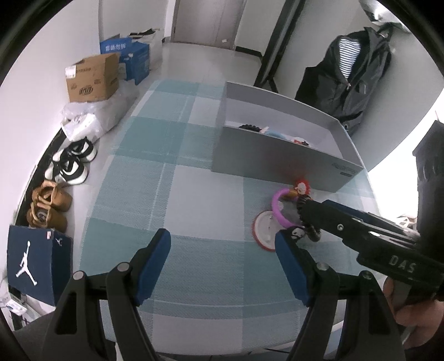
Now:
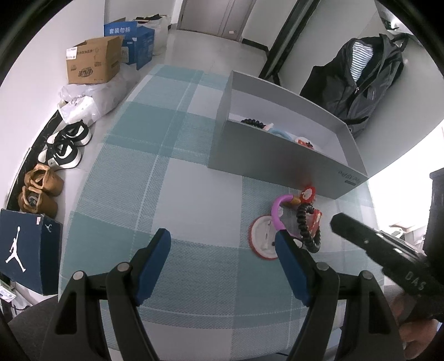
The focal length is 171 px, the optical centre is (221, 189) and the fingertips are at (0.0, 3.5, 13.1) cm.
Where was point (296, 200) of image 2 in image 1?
[293, 193]
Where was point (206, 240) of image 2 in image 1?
[212, 235]
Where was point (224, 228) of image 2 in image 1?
[228, 224]
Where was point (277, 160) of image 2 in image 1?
[272, 158]
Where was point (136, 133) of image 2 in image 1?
[143, 144]
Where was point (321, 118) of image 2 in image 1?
[314, 117]
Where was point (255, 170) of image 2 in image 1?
[254, 170]
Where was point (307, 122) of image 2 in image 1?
[301, 123]
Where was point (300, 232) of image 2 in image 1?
[302, 223]
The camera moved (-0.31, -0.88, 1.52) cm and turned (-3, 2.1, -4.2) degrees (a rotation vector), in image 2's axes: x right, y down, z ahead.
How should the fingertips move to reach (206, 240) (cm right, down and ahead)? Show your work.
Same point in image 1: (212, 235)
Lens distortion: small
With the camera's turn undone = (212, 235) rotated by (3, -2.1, 4.2) degrees = (203, 225)
Shift in y = 225 − 240 = -15 px
Pixels from centre = 225 − 189 = 36 px
Depth = (focal length × move down − pixels from centre × move ahead) ÷ shift = (171 × (-0.88) − 36 × 1.52) ÷ (-15) = (-150.48 − 54.72) ÷ (-15) = -205.2 ÷ (-15) = 13.7 cm
Right of the camera = (x − centre x) × depth ÷ focal length = (206 − 221) × 13.7 ÷ 171 = -1.2 cm
Down from the camera = (y − centre y) × depth ÷ focal length = (240 − 189) × 13.7 ÷ 171 = 4.1 cm
From the fingertips = (right, down, depth) − fingertips = (-1.2, 4.1, 13.7) − (0.0, 3.5, 13.1) = (-1.2, 0.6, 0.6) cm
Between the fingers? yes
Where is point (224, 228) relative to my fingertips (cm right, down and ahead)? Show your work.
Same point in image 1: (228, 224)
Lens distortion: small
With the camera's turn undone = (228, 224) rotated by (3, -2.1, 4.2) degrees = (219, 215)
Shift in y = 215 − 228 = -13 px
Pixels from centre = 215 − 189 = 26 px
Depth = (focal length × move down − pixels from centre × move ahead) ÷ shift = (171 × (-0.88) − 26 × 1.52) ÷ (-13) = (-150.48 − 39.52) ÷ (-13) = -190 ÷ (-13) = 14.6 cm
Right of the camera = (x − centre x) × depth ÷ focal length = (224 − 221) × 14.6 ÷ 171 = 0.3 cm
Down from the camera = (y − centre y) × depth ÷ focal length = (228 − 189) × 14.6 ÷ 171 = 3.3 cm
From the fingertips = (right, down, depth) − fingertips = (0.3, 3.3, 14.6) − (0.0, 3.5, 13.1) = (0.3, -0.2, 1.5) cm
Between the fingers? no
